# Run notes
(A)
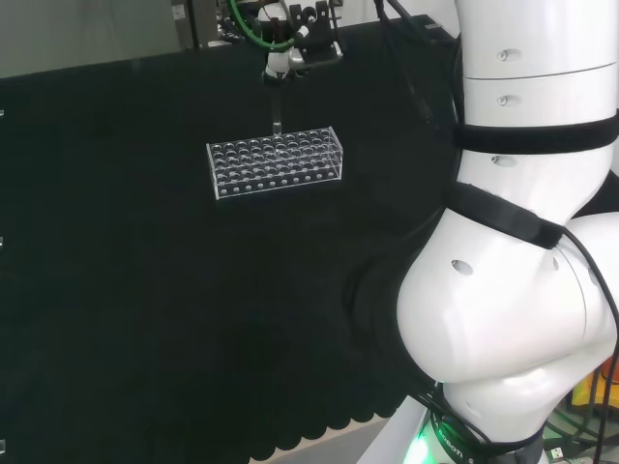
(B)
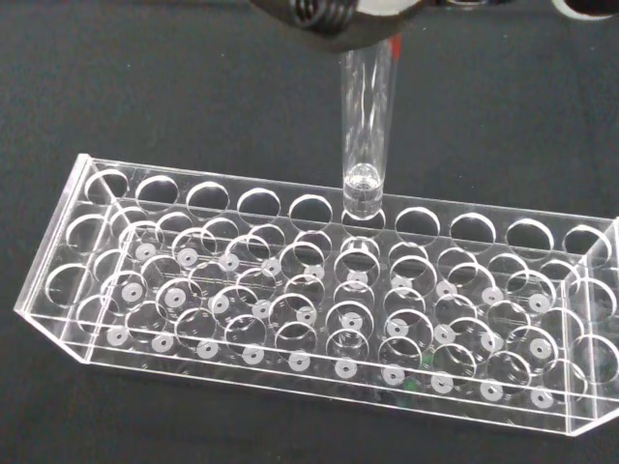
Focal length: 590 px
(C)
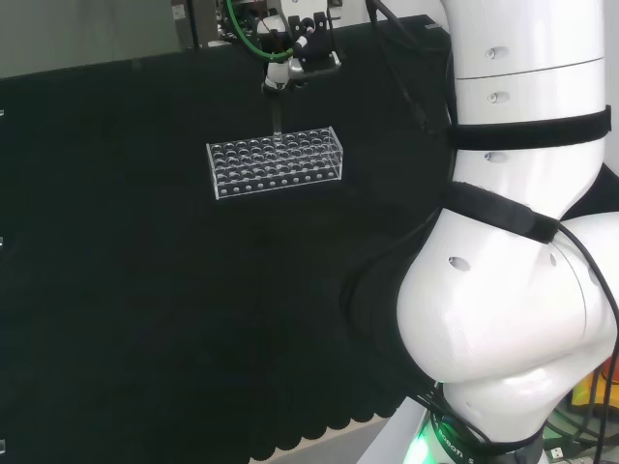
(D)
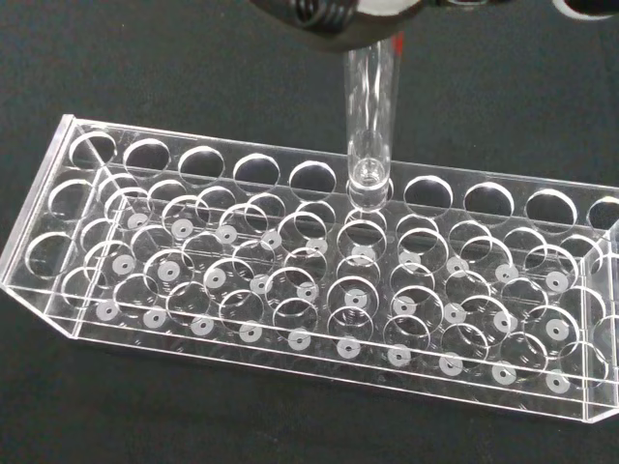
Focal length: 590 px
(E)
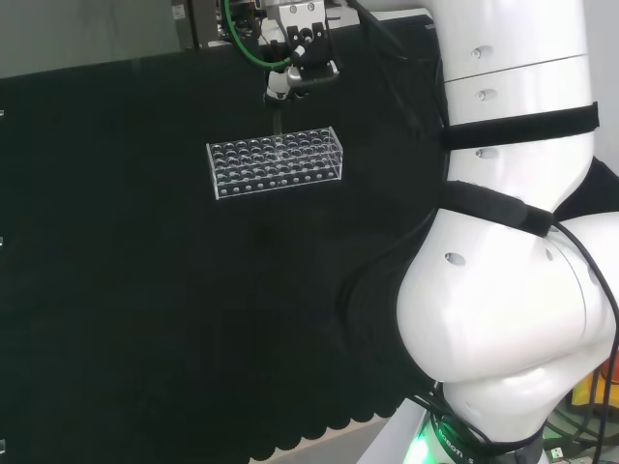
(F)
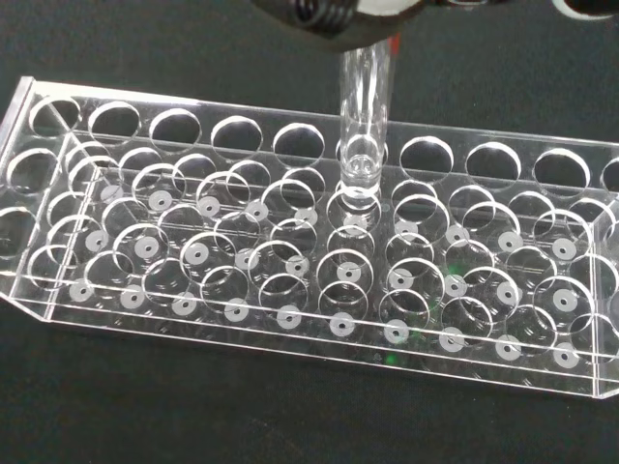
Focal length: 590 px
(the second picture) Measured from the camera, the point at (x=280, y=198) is 11 inches away.
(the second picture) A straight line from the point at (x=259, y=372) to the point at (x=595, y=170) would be 9 inches long.
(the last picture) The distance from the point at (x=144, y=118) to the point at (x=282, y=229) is 3 inches.
